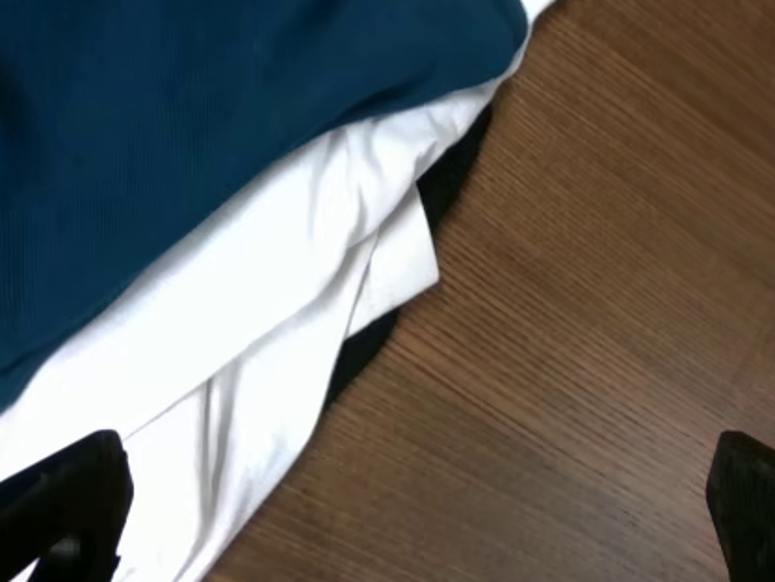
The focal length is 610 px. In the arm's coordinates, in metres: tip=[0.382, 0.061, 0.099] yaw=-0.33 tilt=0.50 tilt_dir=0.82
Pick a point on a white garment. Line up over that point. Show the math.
White garment: at (194, 369)
Spot straight below the gripper: (350, 350)
Gap right in the picture ~ -0.046 m
Gap up in the picture ~ 0.000 m
Picture right, in the arm's axes = (cos(yaw), sin(yaw)) = (cos(-0.33), sin(-0.33)) = (0.946, -0.324)
Picture up, in the arm's axes = (-sin(yaw), cos(yaw)) = (0.324, 0.946)
Move = gap right * picture right + gap up * picture up = -0.046 * (0.946, -0.324) + 0.000 * (0.324, 0.946) = (-0.044, 0.015) m
Target = tip + move = (0.382, 0.061) + (-0.044, 0.015) = (0.338, 0.076) m
Length of the move = sqrt((-0.044)**2 + 0.015**2) = 0.046 m
Lined up before moving (within 0.02 m)? 0.046 >= 0.02, so no
